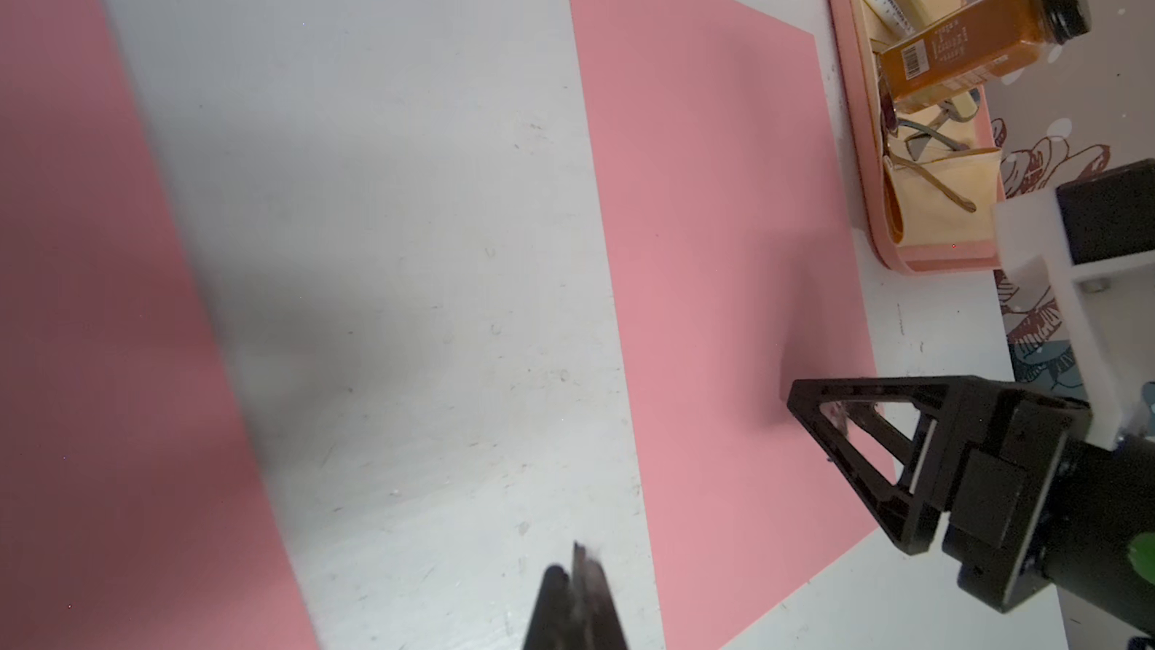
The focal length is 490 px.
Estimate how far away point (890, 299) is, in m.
0.342
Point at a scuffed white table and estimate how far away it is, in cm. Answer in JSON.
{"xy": [403, 181], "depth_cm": 15.7}
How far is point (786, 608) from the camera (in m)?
0.234
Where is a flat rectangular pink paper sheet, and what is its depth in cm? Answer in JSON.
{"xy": [705, 257], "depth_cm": 23.6}
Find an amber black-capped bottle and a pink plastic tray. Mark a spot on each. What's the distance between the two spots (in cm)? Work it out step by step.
Amber black-capped bottle: at (968, 45), depth: about 32.6 cm
Pink plastic tray: at (932, 260), depth: about 35.9 cm
Difference across the image: about 13.1 cm
Depth difference = 35.9 - 32.6 = 3.3 cm
Straight-line distance = sqrt(difference across the image^2 + depth difference^2) = sqrt(13.1^2 + 3.3^2) = 13.5 cm
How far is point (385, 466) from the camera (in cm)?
14.2
